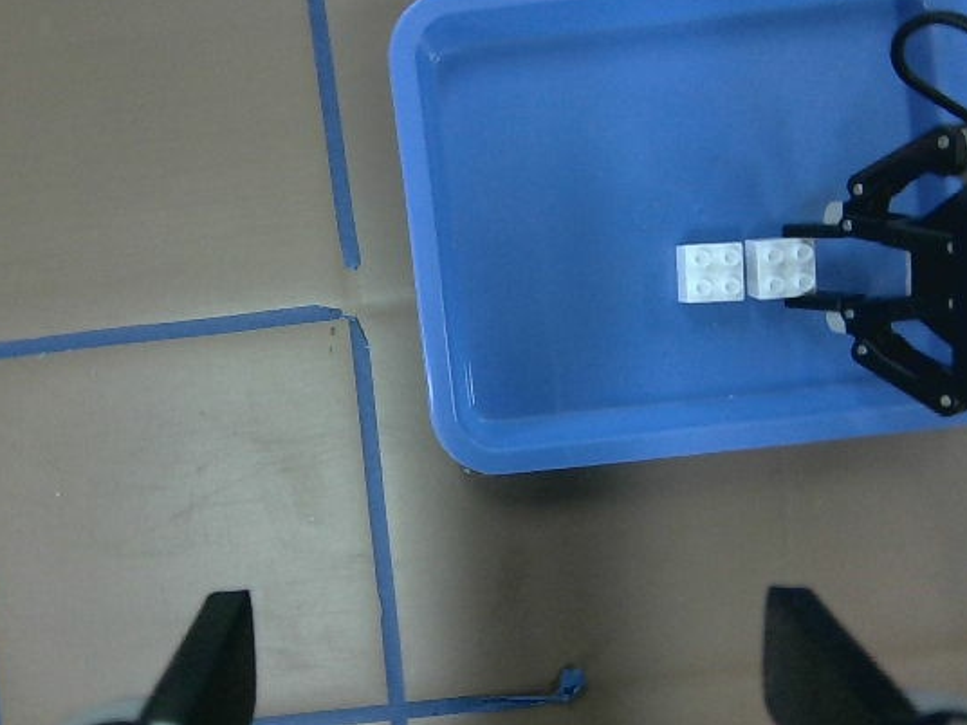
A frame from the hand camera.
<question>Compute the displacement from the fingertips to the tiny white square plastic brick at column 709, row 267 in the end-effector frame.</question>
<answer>It needs 13.4 centimeters right, 4.1 centimeters up and 31.3 centimeters forward.</answer>
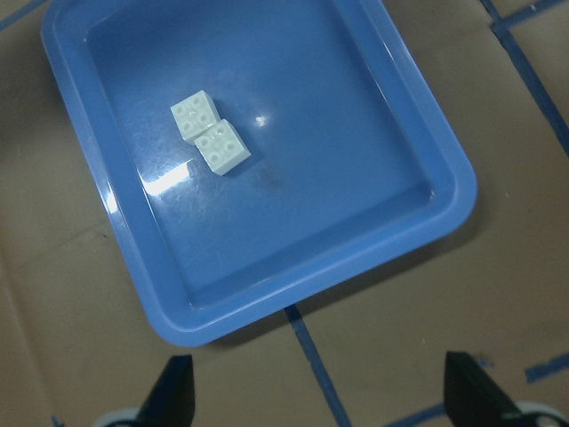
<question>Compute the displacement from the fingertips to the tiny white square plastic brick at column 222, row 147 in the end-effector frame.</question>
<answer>It needs 6.4 centimeters left, 9.6 centimeters up and 18.2 centimeters forward.</answer>
